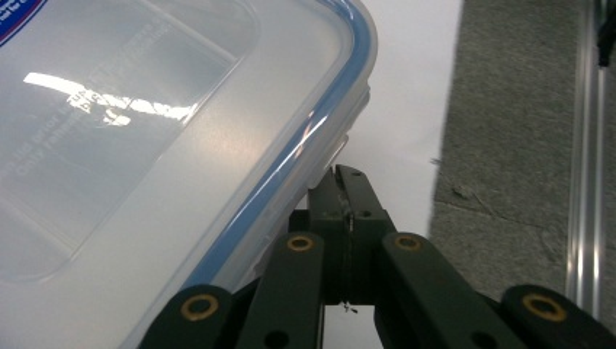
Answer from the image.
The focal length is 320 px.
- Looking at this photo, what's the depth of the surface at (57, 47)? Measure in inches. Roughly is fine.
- The surface at (57, 47) sits about 7 in away.
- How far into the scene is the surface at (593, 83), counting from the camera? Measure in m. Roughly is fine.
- That's 0.94 m.
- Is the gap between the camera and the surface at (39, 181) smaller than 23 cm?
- yes
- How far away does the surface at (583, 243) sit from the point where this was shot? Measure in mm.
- The camera is 826 mm from the surface at (583, 243).
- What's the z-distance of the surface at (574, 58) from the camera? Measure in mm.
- 956 mm from the camera.
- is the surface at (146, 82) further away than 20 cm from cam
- no
